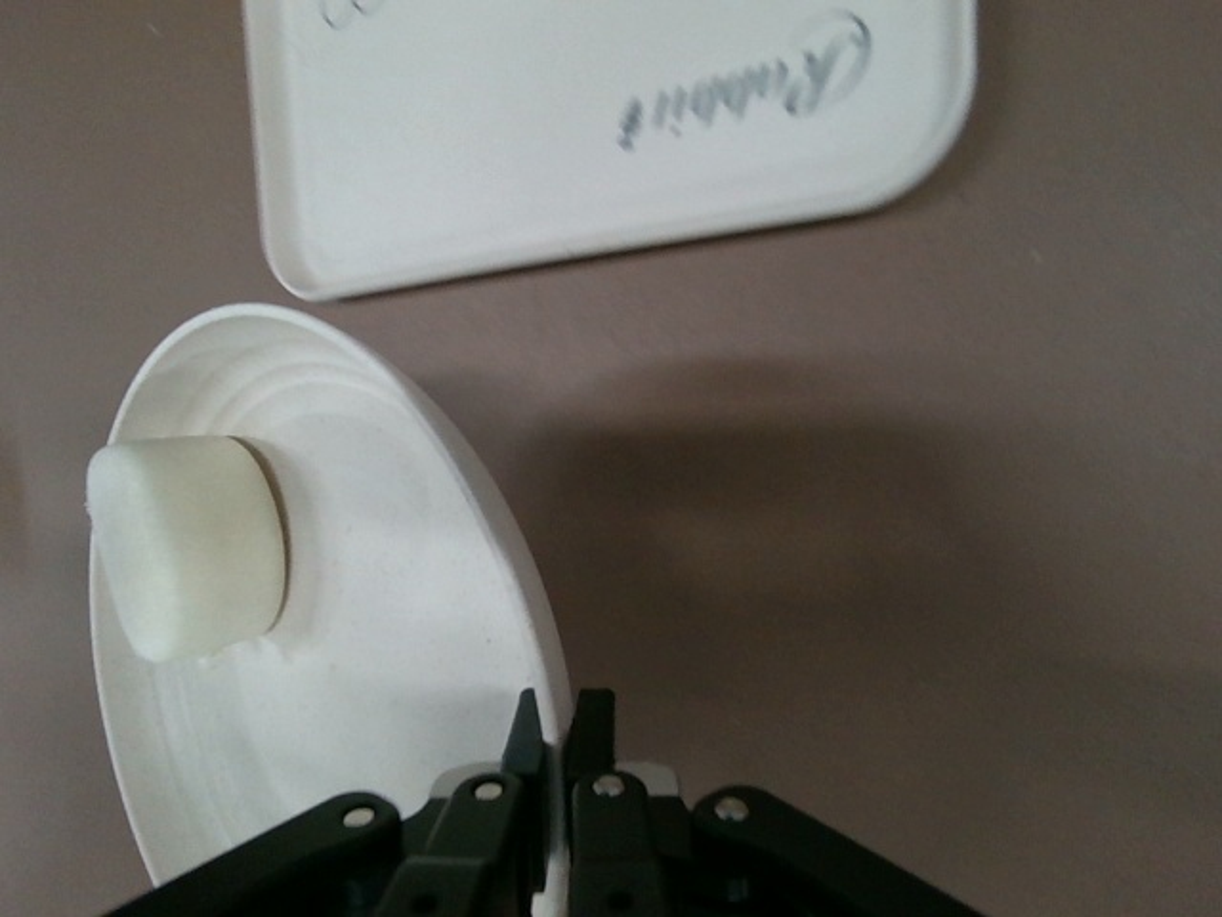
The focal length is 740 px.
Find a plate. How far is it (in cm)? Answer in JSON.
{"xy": [382, 631], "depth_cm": 21.1}
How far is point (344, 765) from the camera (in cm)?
22.3
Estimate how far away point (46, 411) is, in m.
0.48
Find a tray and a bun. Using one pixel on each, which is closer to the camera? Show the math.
Tray: pixel (573, 115), depth ~ 26.8 cm
Bun: pixel (188, 545), depth ~ 20.8 cm
Comparison: 20.8 < 26.8
Answer: bun
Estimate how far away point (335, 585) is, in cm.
22.1
